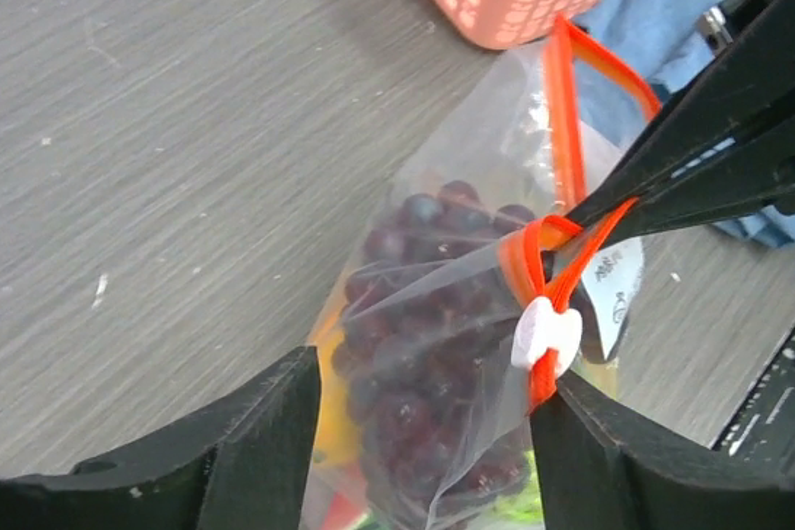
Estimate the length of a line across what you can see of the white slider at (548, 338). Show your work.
Physical size ≈ 1.5 cm
Opposite edges: (516, 326), (577, 350)
Size in the image = √((577 − 516)² + (350 − 326)²) = 66 px
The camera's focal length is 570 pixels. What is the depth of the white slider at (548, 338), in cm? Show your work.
Depth = focal length × physical size ÷ size in the image = 570 × 1.5 ÷ 66 = 13.0 cm
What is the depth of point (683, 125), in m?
0.16
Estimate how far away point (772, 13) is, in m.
0.14
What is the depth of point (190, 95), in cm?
43.5
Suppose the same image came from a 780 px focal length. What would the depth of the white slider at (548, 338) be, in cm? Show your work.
Depth = focal length × physical size ÷ size in the image = 780 × 1.5 ÷ 66 = 17.7 cm
